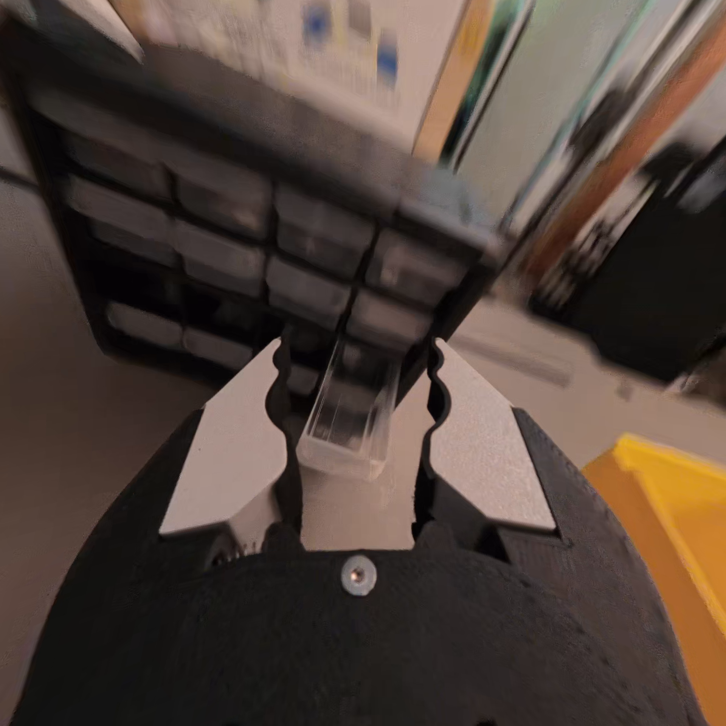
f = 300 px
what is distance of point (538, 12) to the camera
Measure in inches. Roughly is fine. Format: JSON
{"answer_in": 116}
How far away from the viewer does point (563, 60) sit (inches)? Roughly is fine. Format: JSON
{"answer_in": 116}
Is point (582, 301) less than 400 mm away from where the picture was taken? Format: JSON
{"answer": false}
